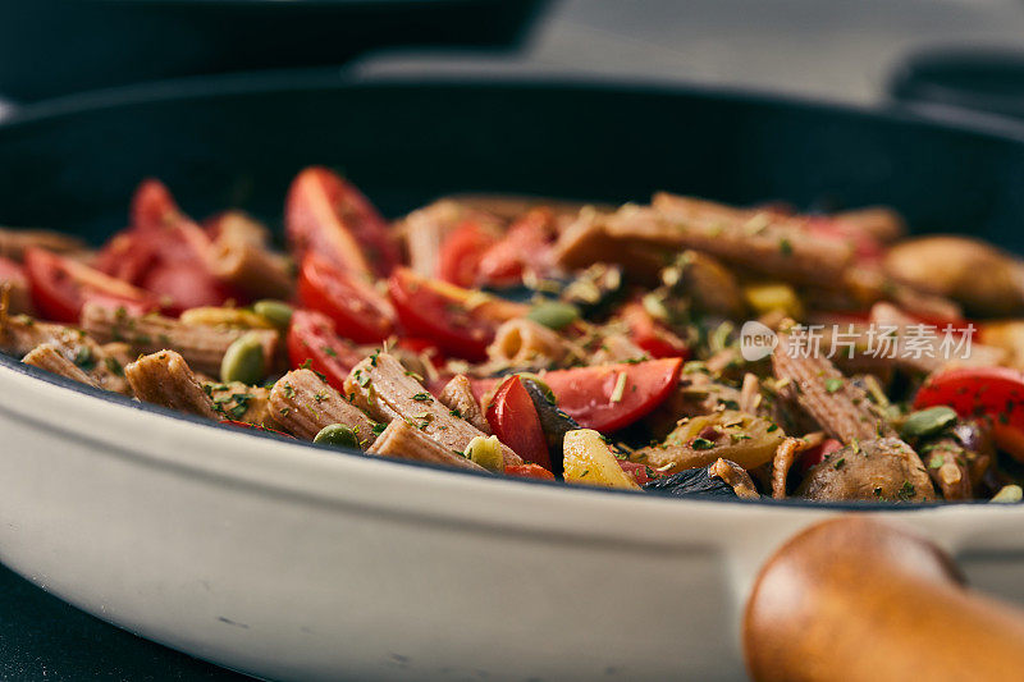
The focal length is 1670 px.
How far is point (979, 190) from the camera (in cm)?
46.8
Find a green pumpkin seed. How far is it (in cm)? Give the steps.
Location: (928, 422)
Edges: (900, 431), (955, 412)
Span in the image = √((955 − 900)² + (431 − 412)²) = 58 px
Real span ≈ 1.1 cm
Depth = focal length × real span / span in the image = 1670 × 1.1 / 58 = 31.7 cm
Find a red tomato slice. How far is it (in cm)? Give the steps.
Location: (604, 394)
Edges: (557, 399), (677, 380)
Span in the image = √((677 − 557)² + (399 − 380)²) = 121 px
Real span ≈ 2.3 cm
Depth = focal length × real span / span in the image = 1670 × 2.3 / 121 = 31.7 cm
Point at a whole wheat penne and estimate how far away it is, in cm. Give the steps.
Location: (739, 237)
Edges: (618, 211), (849, 262)
Span in the image = √((849 − 618)² + (262 − 211)²) = 237 px
Real span ≈ 5.4 cm
Depth = focal length × real span / span in the image = 1670 × 5.4 / 237 = 38.1 cm
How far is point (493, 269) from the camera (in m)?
0.41
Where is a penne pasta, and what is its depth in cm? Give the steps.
Location: (172, 337)
Edges: (82, 321), (274, 355)
Span in the image = √((274 − 82)² + (355 − 321)²) = 195 px
Real span ≈ 4.0 cm
Depth = focal length × real span / span in the image = 1670 × 4.0 / 195 = 34.3 cm
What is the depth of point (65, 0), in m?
0.47
